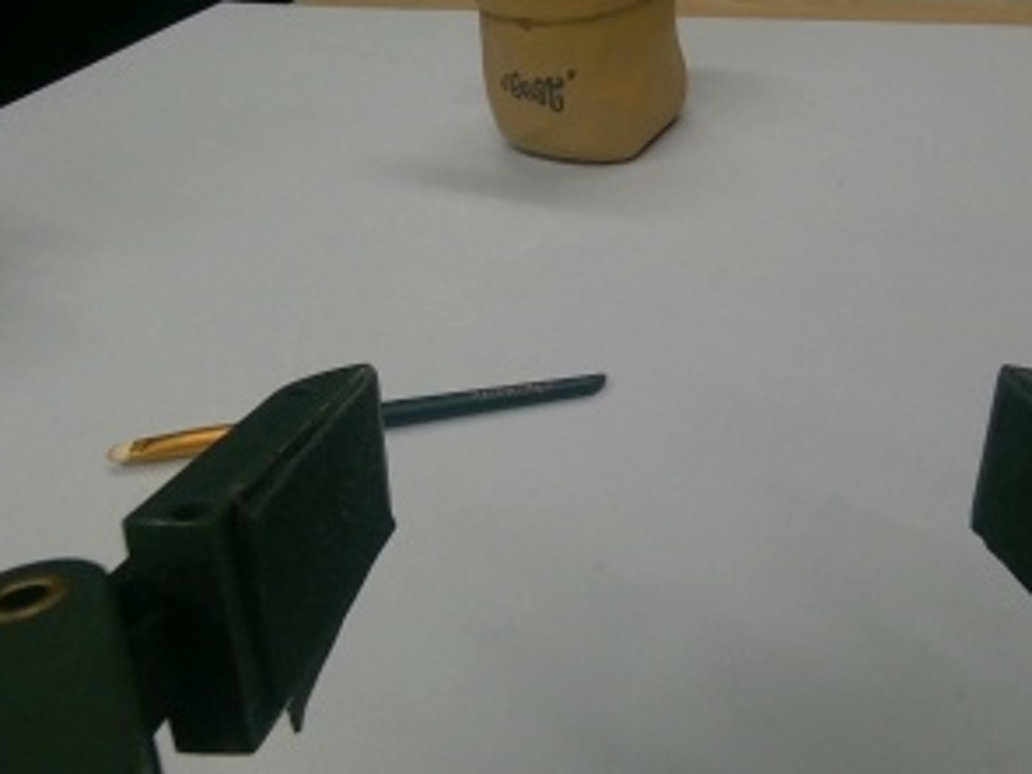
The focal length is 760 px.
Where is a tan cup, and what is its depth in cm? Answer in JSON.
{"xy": [582, 61], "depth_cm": 28.1}
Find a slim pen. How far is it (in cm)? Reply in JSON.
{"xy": [152, 446], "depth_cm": 22.3}
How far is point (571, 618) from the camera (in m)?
0.168
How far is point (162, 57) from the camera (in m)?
0.524
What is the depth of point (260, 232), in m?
0.322
